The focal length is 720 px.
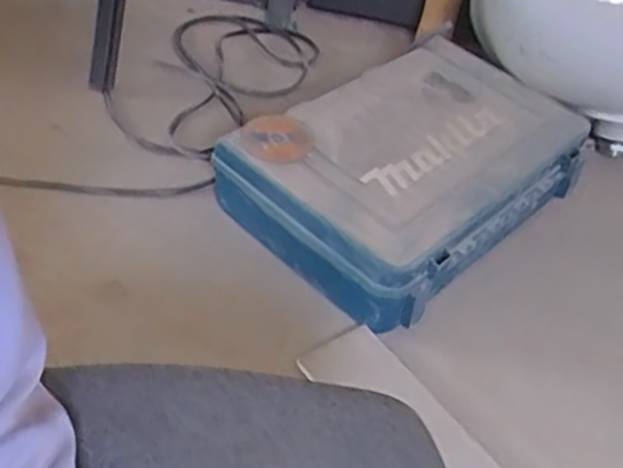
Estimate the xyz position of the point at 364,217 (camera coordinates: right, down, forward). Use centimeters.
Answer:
(5.8, -1.8, 79.0)

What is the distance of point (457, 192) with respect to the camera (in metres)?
0.832

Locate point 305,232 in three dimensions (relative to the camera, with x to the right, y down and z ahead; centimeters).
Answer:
(-0.7, -0.2, 80.3)

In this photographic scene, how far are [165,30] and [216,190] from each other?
39.4 cm

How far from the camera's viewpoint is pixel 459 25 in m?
1.107

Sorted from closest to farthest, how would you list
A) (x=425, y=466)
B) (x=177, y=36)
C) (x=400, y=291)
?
1. (x=425, y=466)
2. (x=400, y=291)
3. (x=177, y=36)

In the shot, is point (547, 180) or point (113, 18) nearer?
point (547, 180)

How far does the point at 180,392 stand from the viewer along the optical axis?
16.20 inches

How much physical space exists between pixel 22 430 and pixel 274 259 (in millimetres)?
557

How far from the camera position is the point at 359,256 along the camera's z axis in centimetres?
75.7

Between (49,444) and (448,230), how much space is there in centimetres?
54.0

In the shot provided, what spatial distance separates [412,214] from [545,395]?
24.2 centimetres

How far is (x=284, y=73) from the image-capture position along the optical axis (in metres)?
1.148

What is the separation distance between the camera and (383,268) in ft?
2.448

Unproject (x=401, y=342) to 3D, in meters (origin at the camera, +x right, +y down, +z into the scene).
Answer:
(0.104, 0.126, 0.834)

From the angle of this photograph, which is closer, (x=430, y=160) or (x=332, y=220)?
(x=332, y=220)

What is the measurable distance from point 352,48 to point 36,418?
0.912m

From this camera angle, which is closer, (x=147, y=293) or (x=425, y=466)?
(x=425, y=466)

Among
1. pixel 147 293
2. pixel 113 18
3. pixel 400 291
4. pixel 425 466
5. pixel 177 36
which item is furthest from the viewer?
pixel 177 36

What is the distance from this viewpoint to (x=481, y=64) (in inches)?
40.04

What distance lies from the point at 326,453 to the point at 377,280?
374mm

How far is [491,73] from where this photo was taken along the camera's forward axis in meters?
0.997

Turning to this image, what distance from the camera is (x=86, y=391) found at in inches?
15.73
